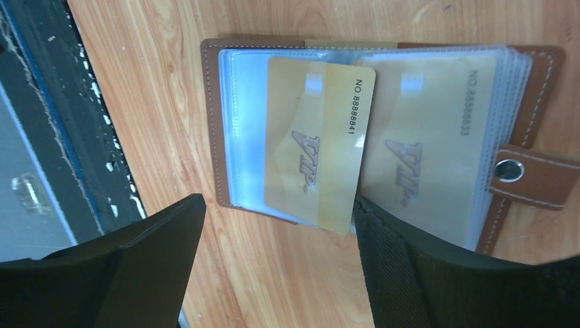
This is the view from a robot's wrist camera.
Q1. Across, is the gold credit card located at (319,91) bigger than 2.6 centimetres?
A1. yep

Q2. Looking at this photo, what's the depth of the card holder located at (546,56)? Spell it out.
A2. eleven centimetres

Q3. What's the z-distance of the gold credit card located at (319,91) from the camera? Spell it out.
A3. fourteen centimetres

